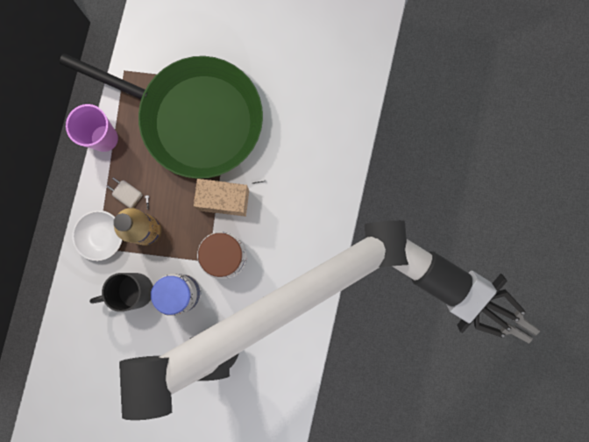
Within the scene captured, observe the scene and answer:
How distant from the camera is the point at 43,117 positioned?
1.742 metres

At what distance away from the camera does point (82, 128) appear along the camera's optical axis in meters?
1.147

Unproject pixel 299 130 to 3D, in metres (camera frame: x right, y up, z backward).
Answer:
(0.009, 0.180, -1.203)

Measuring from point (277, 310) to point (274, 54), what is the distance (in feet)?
1.929

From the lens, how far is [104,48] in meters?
1.916

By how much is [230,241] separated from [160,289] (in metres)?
0.147

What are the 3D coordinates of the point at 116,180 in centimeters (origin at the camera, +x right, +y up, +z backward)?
(-35.0, 8.0, -117.7)

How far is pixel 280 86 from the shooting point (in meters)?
1.211

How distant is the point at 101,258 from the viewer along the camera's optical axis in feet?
3.769

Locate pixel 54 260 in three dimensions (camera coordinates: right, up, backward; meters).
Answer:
(-0.743, -0.124, -1.853)

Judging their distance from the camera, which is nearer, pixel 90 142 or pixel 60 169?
pixel 90 142

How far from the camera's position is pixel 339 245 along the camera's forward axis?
118.4cm

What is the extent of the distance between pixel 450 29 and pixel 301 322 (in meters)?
1.210

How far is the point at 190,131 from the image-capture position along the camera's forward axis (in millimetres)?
1195

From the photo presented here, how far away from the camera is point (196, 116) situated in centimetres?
119.8

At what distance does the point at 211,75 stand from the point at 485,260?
1084mm

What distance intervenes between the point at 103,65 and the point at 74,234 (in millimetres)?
940

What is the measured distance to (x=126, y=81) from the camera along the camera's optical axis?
1.157m

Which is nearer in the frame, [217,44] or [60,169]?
[217,44]

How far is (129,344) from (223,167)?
15.24 inches
